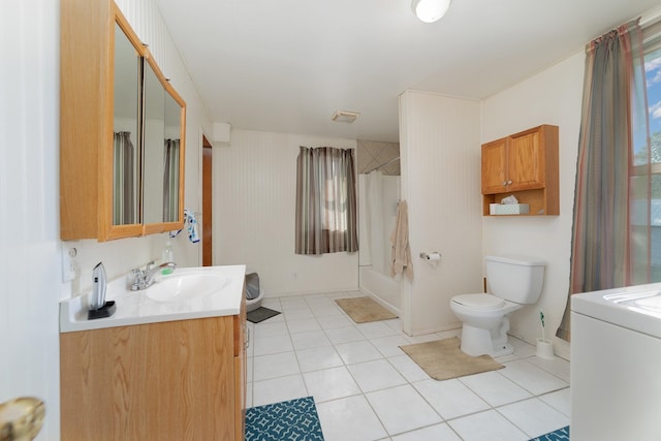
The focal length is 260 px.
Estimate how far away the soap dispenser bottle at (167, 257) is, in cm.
169.5
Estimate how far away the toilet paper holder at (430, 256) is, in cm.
257.6
